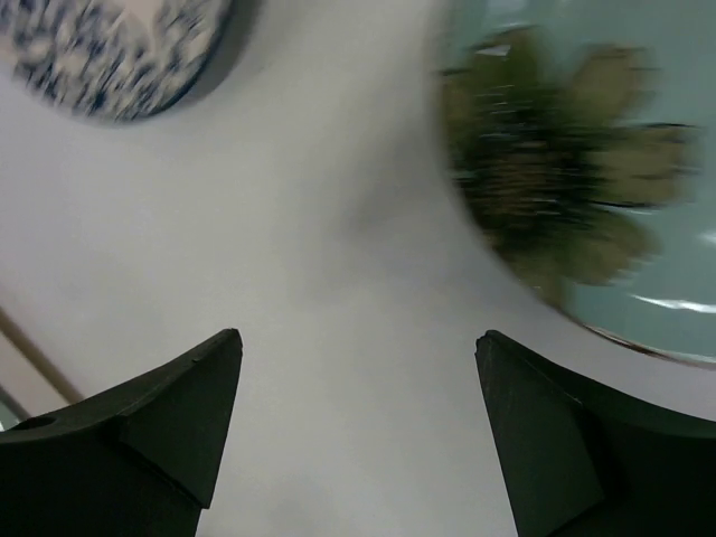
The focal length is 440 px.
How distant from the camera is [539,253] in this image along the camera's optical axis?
0.183m

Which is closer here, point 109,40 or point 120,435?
point 120,435

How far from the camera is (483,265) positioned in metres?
0.201

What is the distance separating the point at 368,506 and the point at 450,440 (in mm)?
132

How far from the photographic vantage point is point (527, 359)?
110 mm

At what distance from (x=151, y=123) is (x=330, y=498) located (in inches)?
12.70

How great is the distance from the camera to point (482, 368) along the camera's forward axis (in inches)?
5.63

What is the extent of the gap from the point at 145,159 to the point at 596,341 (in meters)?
0.262

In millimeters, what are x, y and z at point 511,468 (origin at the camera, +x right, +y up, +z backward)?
(38, -51, -115)

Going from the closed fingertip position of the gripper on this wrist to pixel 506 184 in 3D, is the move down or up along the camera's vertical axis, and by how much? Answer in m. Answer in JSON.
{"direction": "up", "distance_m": 0.057}

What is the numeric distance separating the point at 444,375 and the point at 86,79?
0.827 feet

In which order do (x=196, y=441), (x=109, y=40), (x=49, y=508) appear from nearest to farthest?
1. (x=49, y=508)
2. (x=196, y=441)
3. (x=109, y=40)

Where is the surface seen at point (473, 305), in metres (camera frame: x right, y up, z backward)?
(0.053, -0.016, -0.215)

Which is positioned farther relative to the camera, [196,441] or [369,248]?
[369,248]

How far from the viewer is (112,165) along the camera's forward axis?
10.82 inches

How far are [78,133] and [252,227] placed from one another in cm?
13.3

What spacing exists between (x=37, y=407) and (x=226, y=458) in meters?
0.241

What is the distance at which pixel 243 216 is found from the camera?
250mm

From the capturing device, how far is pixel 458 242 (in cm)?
20.1

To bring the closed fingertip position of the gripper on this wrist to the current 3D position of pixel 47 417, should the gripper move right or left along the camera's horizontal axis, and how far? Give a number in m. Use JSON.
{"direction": "left", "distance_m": 0.054}

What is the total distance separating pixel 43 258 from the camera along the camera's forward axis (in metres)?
0.377

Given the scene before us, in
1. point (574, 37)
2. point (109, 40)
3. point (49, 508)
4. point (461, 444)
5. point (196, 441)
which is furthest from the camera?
point (461, 444)

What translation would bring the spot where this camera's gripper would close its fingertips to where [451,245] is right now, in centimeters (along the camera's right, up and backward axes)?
(4.2, 3.5, -5.4)

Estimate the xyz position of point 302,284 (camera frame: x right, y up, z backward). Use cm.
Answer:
(-3.7, -0.6, -25.8)

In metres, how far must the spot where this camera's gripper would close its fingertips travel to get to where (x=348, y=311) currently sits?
0.105

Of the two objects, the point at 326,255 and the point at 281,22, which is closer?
the point at 281,22

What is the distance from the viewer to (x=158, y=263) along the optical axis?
1.010ft
